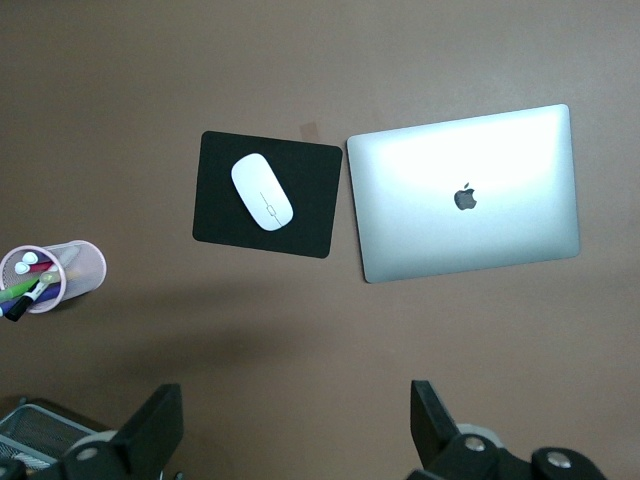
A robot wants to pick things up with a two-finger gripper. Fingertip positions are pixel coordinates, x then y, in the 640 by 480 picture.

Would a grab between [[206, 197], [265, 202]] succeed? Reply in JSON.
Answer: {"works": false, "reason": "finger_hits_object"}

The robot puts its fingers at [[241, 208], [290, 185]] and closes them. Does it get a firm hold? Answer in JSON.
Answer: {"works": true}

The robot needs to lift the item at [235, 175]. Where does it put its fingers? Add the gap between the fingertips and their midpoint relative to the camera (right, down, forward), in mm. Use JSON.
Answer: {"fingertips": [[241, 206], [286, 179]], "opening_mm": 77, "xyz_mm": [-86, -74, 558]}

